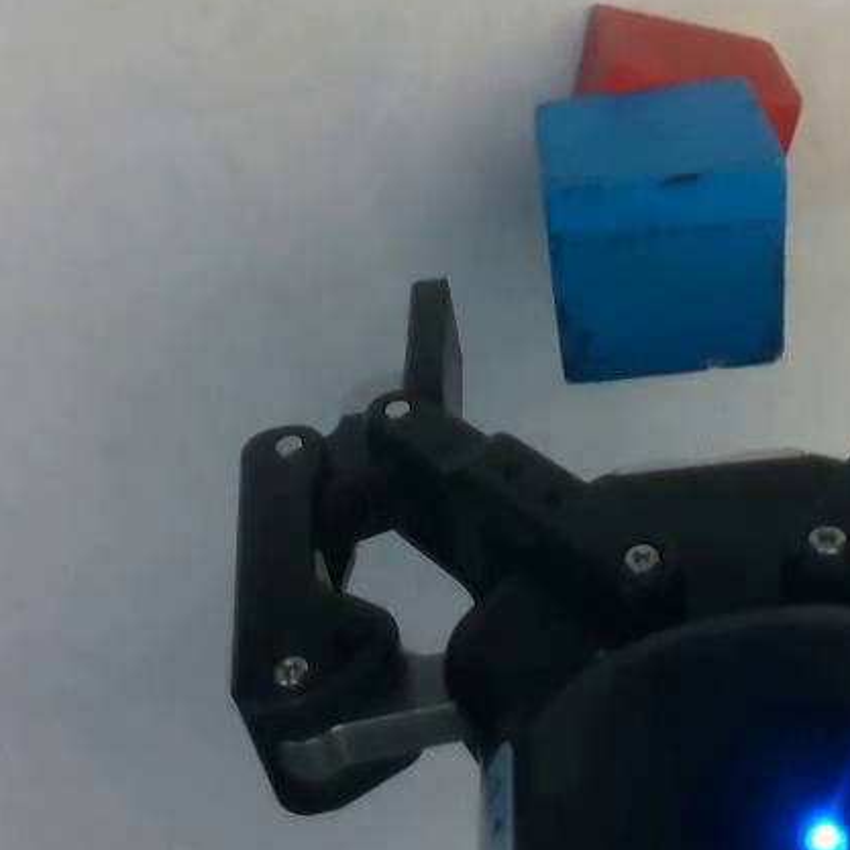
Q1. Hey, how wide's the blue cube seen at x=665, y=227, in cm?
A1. Around 4.7 centimeters

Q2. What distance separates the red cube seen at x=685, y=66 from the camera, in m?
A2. Around 0.295 meters

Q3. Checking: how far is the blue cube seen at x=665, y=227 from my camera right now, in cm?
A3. Around 24.8 centimeters

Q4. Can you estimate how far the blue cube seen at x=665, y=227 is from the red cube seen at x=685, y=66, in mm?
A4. Around 66 millimeters

